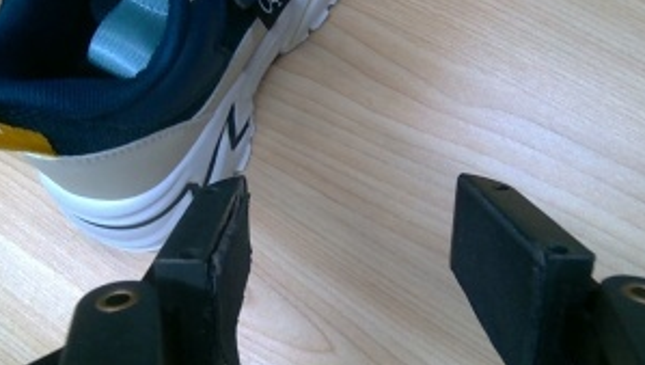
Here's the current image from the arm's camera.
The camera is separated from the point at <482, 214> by 0.091 m.
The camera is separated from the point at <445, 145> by 0.208 m.
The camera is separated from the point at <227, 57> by 0.163 m.
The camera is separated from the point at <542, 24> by 0.217 m.
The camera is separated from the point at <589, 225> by 0.197 m.
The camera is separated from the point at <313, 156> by 0.212 m.
